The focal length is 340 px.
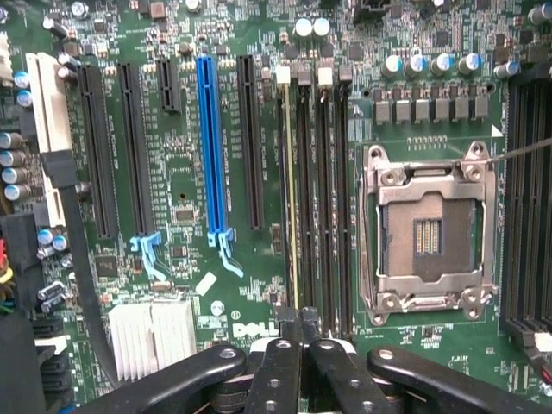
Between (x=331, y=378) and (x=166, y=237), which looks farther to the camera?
(x=166, y=237)

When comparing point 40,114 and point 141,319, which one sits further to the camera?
point 141,319

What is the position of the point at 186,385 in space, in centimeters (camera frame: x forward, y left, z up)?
(8.4, 2.2, -4.3)

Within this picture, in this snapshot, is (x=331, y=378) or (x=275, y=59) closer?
(x=331, y=378)

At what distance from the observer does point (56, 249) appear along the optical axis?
7.37 inches

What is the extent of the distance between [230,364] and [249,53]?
0.152 meters

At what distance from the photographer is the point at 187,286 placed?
19.6 cm

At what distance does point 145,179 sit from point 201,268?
0.058 meters

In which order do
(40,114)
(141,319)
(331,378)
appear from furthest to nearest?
1. (141,319)
2. (40,114)
3. (331,378)

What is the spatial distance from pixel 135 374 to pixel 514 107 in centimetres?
25.7

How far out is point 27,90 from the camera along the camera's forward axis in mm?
173

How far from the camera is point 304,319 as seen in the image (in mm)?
139

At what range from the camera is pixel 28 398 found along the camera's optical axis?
168 mm

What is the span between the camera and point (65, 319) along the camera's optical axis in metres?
0.198

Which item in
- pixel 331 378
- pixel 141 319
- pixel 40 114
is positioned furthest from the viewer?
pixel 141 319

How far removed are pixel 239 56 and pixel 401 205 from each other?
0.382ft

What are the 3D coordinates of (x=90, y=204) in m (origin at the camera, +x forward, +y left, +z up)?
(0.189, 0.103, 0.004)

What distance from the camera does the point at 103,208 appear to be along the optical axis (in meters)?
0.182

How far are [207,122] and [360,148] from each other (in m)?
0.083

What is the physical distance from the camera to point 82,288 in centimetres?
18.7

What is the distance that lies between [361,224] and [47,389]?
0.675 feet

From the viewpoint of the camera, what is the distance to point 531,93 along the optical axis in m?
0.178

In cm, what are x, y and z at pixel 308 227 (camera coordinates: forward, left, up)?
(18.9, -1.8, -0.9)
